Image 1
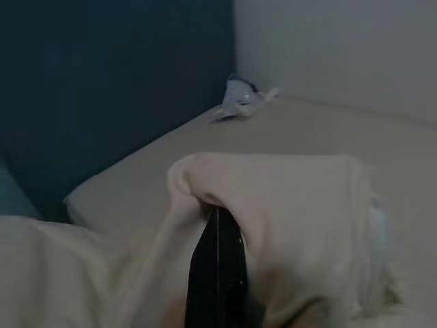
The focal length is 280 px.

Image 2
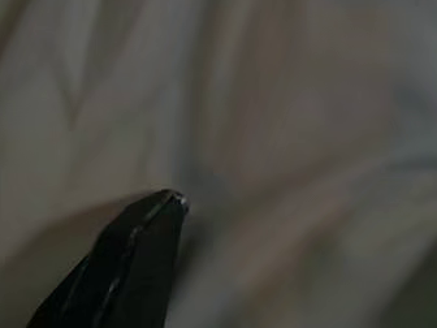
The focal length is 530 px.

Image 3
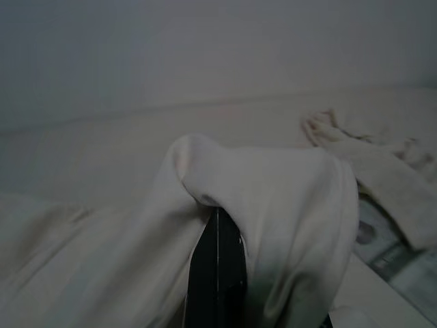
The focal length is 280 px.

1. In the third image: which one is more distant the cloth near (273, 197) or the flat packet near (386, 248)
the flat packet
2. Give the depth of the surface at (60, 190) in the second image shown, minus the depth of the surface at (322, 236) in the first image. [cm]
3.1 centimetres
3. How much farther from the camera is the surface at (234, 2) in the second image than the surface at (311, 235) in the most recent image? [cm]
3.6 centimetres
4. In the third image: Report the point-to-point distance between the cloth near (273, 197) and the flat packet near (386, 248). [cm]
~45.8 centimetres
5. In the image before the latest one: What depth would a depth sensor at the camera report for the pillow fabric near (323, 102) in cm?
~10.9 centimetres
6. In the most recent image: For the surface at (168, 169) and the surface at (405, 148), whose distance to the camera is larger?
the surface at (405, 148)
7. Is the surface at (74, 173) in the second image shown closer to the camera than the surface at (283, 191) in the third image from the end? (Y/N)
N
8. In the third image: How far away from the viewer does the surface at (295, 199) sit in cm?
~9.3 centimetres
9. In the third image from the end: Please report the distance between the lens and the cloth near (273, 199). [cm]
~9.7 centimetres
